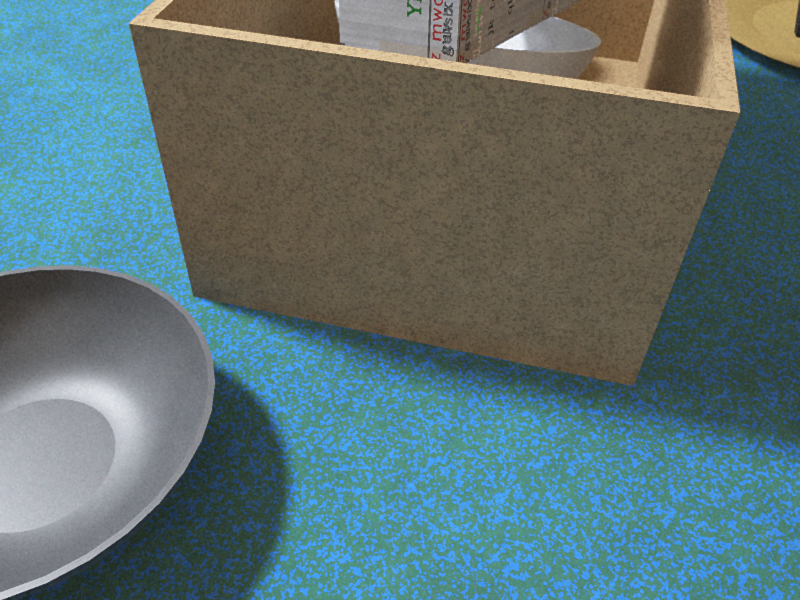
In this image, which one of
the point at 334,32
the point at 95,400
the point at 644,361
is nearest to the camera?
the point at 95,400

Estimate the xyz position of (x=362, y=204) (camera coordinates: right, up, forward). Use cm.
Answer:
(-1.8, 4.7, 37.3)

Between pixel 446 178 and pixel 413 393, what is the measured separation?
12.2 cm

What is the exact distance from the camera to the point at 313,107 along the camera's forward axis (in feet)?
1.117

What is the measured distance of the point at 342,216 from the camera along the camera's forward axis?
0.381m

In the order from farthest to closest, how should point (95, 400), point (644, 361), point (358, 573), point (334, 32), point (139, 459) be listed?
point (334, 32), point (644, 361), point (95, 400), point (139, 459), point (358, 573)

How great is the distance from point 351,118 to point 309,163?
0.117 feet

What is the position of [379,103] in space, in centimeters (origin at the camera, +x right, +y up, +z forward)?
(-0.9, 8.6, 33.1)

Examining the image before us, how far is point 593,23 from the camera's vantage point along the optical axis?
0.656m

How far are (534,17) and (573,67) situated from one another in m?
0.037

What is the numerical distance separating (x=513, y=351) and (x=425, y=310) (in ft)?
0.178

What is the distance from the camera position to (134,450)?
0.371 m

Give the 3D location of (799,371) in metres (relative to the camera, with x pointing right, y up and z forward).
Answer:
(0.225, -0.040, 0.425)

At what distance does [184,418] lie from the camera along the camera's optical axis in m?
0.365

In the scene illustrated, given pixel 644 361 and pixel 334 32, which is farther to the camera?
pixel 334 32

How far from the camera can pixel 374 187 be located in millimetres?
363

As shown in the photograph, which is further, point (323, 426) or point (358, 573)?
point (323, 426)

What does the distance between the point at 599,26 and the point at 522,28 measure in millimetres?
275

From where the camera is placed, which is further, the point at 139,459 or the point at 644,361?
the point at 644,361

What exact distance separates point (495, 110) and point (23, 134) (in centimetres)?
41.3

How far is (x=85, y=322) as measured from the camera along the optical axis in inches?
15.98

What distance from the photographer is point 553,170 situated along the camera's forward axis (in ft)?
1.091

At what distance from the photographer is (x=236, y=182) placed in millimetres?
383
